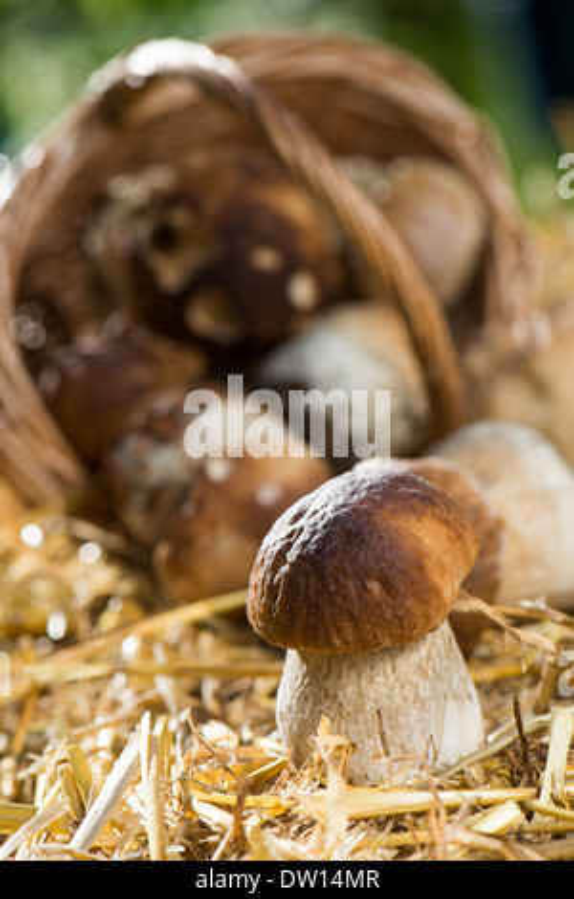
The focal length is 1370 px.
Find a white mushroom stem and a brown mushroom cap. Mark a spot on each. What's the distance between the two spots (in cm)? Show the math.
White mushroom stem: pixel (383, 704), depth: about 41.8 cm
Brown mushroom cap: pixel (360, 565), depth: about 40.2 cm
Difference in the image plane: about 4.5 cm
Depth difference = 41.8 - 40.2 = 1.6 cm
Straight-line distance = sqrt(difference in the image plane^2 + depth difference^2) = sqrt(4.5^2 + 1.6^2) = 4.8 cm
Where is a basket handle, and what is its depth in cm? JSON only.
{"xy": [309, 176], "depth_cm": 57.9}
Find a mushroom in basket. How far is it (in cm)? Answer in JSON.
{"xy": [205, 490], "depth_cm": 57.3}
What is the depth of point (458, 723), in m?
0.426
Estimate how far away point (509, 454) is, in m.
0.562
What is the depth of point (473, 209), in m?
0.761
